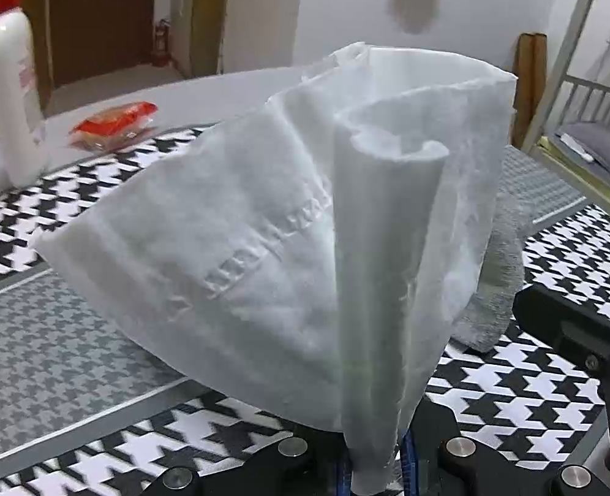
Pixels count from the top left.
What's the depth of the spot at <369, 347> in this frame? Give it in centimeters. Number only.
5.9
Which of these two is further from the camera: the spot at <429, 417>, the spot at <193, 492>?
spot at <429, 417>
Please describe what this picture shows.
A gripper holds a partly rolled piece of white, cloth-like material above a table with a black-and-white houndstooth covering, with a red packet and a white bottle in the background.
What's the depth of the spot at <607, 366> in this frame? Give it in centimeters. Number only.
8.5
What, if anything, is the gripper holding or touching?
The gripper is holding a white, thin, cloth-like sheet.
Camera distance of the houndstooth worktop at pixel <525, 390>? Give it in centimeters. Number only.
15.8
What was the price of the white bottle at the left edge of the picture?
The photo cannot show that.
